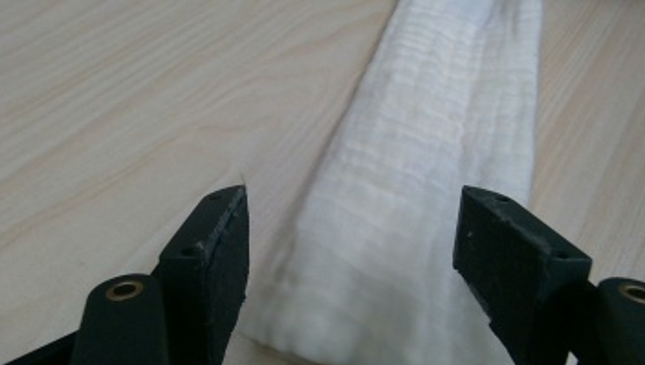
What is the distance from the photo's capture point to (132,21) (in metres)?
0.203

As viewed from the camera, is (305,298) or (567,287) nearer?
(567,287)

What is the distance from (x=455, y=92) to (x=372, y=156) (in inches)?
2.31

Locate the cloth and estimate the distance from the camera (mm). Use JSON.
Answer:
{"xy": [426, 199], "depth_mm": 160}

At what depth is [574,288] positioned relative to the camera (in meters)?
0.069

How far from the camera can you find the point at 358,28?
0.699ft

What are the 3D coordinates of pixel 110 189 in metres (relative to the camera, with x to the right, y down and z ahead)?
(-0.081, 0.003, 0.151)

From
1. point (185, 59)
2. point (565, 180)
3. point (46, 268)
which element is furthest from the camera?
point (185, 59)

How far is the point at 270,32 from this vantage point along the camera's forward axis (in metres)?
0.206

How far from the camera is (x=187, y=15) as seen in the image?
20.8 centimetres

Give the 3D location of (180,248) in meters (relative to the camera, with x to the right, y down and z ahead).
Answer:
(-0.025, 0.012, 0.069)

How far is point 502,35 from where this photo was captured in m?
0.220

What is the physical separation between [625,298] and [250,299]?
104 mm

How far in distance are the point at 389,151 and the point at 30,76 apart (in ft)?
0.540

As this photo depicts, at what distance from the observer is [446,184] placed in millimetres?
164

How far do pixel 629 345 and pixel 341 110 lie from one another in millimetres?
143

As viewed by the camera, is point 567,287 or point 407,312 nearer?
point 567,287

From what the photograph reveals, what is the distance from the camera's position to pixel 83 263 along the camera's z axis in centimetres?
13.6
